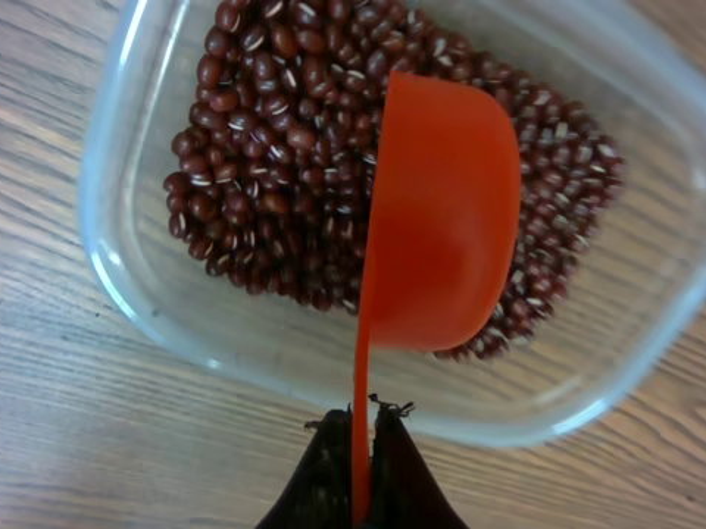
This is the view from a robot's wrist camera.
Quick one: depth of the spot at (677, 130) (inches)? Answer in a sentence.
The distance from the camera to the spot at (677, 130) is 7.3 inches.
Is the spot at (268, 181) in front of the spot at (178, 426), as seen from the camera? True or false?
True.
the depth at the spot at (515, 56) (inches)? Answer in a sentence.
From the viewpoint of this photo, the spot at (515, 56) is 6.6 inches away.
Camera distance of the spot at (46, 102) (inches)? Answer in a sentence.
From where the picture was taken, the spot at (46, 102) is about 6.4 inches away.
